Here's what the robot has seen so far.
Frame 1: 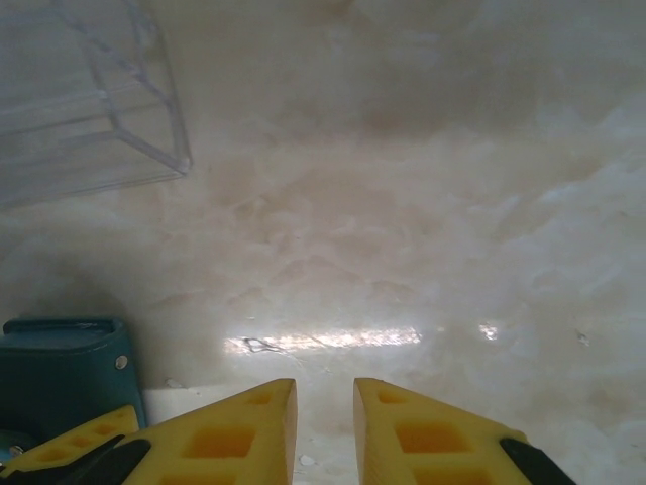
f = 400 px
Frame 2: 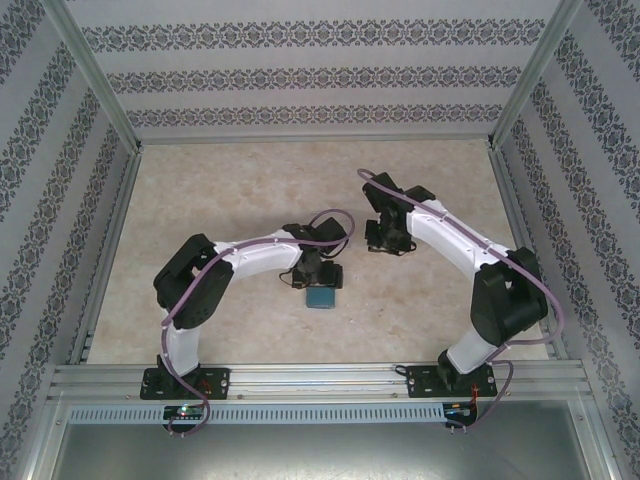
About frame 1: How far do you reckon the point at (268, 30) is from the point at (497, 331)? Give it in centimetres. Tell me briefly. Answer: Roughly 16.5 cm.
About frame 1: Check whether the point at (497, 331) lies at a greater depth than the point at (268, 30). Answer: Yes.
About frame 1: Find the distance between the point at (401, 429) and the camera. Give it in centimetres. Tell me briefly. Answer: Looks like 7.0 cm.
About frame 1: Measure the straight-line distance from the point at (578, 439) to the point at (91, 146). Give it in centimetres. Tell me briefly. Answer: Around 27.2 cm, point to point.
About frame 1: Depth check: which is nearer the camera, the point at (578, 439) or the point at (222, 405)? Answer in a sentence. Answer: The point at (222, 405) is nearer the lens.
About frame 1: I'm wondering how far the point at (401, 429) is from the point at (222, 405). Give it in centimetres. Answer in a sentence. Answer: It comes to 3.4 cm.
